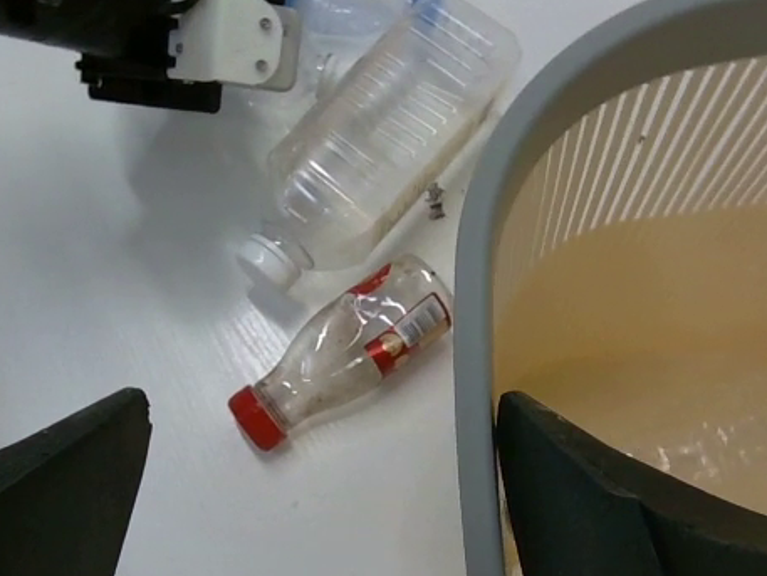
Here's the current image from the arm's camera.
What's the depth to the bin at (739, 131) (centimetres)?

20 cm

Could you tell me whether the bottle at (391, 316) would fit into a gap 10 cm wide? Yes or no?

yes

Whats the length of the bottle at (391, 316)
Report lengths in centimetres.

15 cm

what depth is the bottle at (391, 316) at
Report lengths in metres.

0.40 m

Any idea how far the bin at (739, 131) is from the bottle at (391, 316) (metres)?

0.22 m

